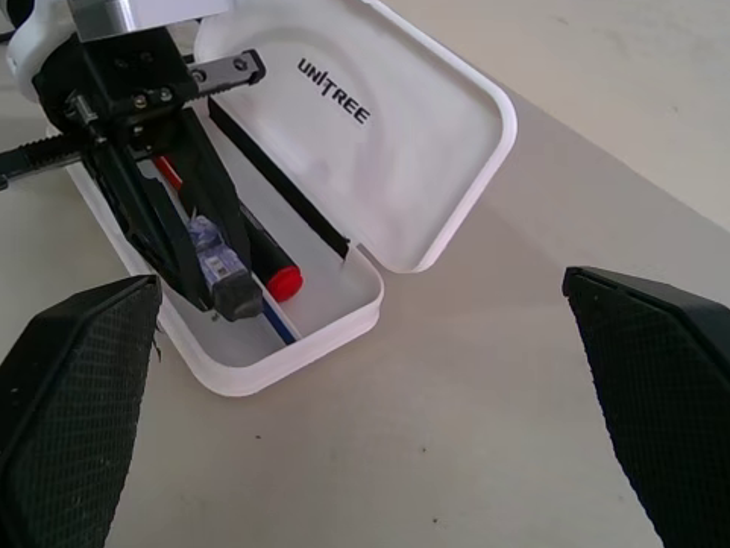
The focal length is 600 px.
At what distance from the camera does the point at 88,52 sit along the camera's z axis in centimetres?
18.9

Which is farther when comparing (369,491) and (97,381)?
(369,491)

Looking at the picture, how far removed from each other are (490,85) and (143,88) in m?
0.13

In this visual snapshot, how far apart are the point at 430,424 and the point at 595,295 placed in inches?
5.88

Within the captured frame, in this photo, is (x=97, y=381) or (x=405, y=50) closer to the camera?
(x=97, y=381)

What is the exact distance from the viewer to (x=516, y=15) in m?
0.51

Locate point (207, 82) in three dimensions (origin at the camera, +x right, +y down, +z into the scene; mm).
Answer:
(-60, -72, 219)

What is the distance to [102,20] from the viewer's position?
15.7cm

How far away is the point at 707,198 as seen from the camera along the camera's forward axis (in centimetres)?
37.2

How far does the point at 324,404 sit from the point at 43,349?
6.74 inches

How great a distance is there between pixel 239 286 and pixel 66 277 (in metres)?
0.09

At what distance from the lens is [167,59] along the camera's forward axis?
0.20 m

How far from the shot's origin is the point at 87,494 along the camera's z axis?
2.74 inches

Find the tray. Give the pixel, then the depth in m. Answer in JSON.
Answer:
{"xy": [342, 318], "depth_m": 0.258}

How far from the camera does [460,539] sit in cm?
20.8

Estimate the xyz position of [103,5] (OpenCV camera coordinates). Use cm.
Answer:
(-7.0, -7.2, 15.2)

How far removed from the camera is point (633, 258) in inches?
12.64

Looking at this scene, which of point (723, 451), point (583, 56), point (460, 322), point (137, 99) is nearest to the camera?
point (723, 451)

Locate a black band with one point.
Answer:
[284,195]
